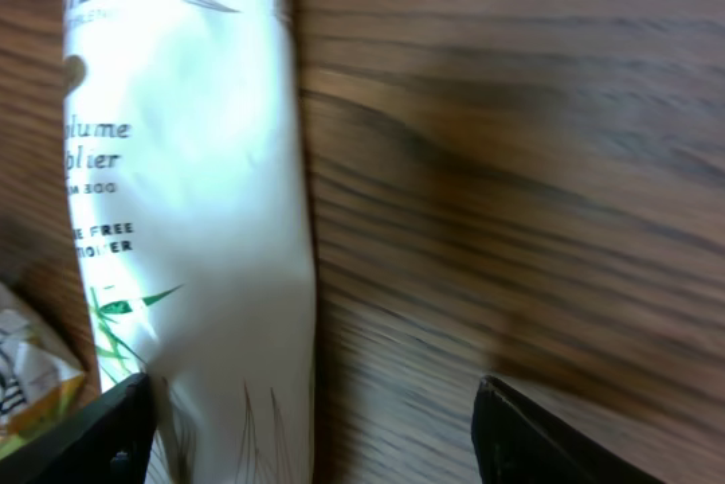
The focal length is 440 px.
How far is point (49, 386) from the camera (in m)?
0.142
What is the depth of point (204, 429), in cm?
9.5
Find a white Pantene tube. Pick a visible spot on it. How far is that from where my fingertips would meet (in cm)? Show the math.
Where the fingertips would meet: at (314, 400), depth ~ 9.5 cm
White Pantene tube: at (187, 183), depth ~ 9.8 cm
Forward = object depth - fingertip depth = 9.8 - 9.5 = 0.3 cm
Right of the fingertips ~ -2.9 cm
Down from the fingertips ~ -4.7 cm
Distance = sqrt(forward**2 + right**2 + down**2) = sqrt(0.3**2 + (-2.9)**2 + (-4.7)**2) = 5.5 cm
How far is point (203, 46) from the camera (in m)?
0.100
